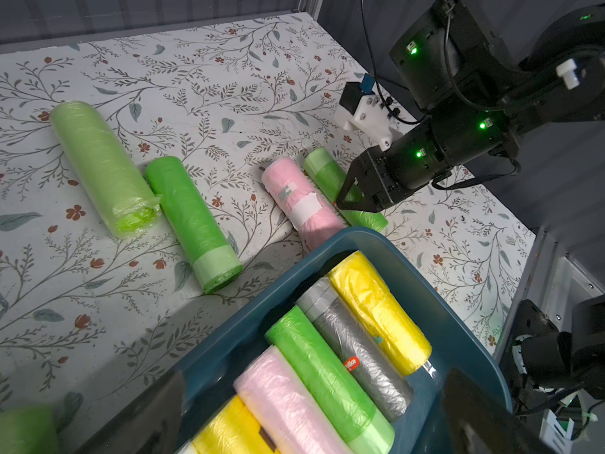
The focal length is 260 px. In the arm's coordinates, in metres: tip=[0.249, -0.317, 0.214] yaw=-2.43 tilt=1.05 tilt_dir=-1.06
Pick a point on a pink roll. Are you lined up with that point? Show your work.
Pink roll: pixel (271, 391)
Going straight down, the gripper lands at: (254, 394)
Gap right in the image: about 0.013 m
Gap up in the image: about 0.002 m
Image right, in the arm's axes = (cos(yaw), sin(yaw)) = (cos(-2.43), sin(-2.43)) = (-0.757, -0.653)
Image up, in the arm's axes = (-sin(yaw), cos(yaw)) = (0.653, -0.757)
Move = gap right * image right + gap up * image up = 0.013 * (-0.757, -0.653) + 0.002 * (0.653, -0.757) = (-0.009, -0.010) m
New position = tip + move = (0.249, -0.317) + (-0.009, -0.010) = (0.240, -0.327) m
Length of the move = sqrt((-0.009)^2 + (-0.010)^2) = 0.013 m
Lined up (within 0.02 m)? 0.013 < 0.02, so yes
